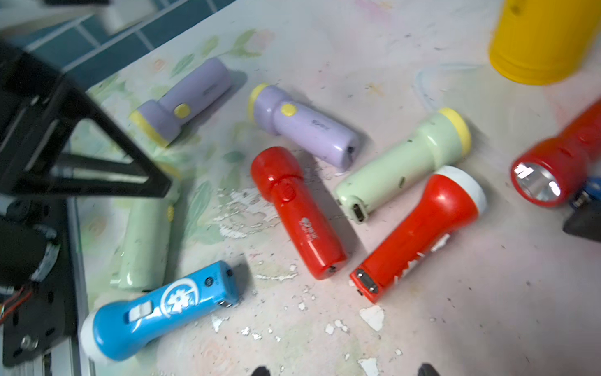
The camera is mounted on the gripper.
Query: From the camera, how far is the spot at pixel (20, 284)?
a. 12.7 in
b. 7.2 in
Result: a
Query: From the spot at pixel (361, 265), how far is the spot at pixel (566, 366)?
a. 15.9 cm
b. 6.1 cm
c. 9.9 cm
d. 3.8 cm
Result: a
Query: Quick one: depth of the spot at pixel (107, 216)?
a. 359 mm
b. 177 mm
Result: a
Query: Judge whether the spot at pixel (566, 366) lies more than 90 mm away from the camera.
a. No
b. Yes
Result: b
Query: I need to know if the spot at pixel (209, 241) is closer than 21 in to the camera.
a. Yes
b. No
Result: a
